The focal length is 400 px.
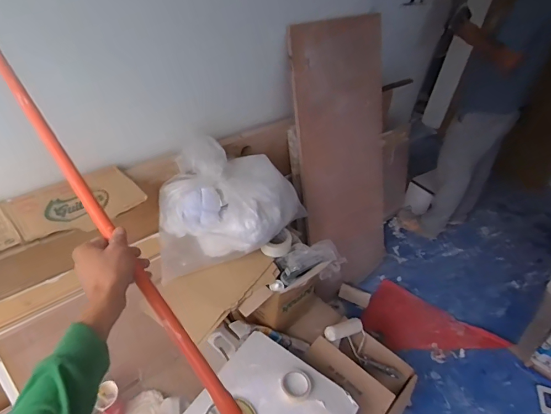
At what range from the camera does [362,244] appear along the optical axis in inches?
87.71

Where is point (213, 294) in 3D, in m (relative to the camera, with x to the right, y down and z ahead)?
(-0.215, 0.301, 1.380)

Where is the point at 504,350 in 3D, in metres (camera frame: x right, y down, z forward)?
(1.103, 0.693, 1.965)

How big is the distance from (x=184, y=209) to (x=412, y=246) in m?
1.706

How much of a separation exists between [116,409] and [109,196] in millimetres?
835

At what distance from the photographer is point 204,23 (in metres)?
1.310

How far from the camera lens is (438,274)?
2.307 m

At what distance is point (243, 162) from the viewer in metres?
1.457

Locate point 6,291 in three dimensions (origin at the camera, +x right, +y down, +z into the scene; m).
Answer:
(-0.797, 0.249, 1.174)

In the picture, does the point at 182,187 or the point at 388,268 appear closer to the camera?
the point at 182,187

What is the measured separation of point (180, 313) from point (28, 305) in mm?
468

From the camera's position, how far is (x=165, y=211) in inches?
53.21

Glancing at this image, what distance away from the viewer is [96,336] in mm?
449

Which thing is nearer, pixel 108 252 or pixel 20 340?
pixel 108 252

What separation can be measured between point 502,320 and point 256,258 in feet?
4.745

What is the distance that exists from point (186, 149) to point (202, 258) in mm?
388

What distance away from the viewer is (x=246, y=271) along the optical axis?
139.2 cm

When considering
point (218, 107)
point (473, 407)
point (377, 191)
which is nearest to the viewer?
point (218, 107)

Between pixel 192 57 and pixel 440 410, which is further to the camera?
pixel 440 410

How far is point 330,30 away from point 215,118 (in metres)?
0.601

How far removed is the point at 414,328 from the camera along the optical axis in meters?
2.019

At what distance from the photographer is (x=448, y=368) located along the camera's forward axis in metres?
1.852

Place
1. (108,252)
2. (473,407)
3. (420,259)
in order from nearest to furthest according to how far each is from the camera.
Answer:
(108,252) → (473,407) → (420,259)
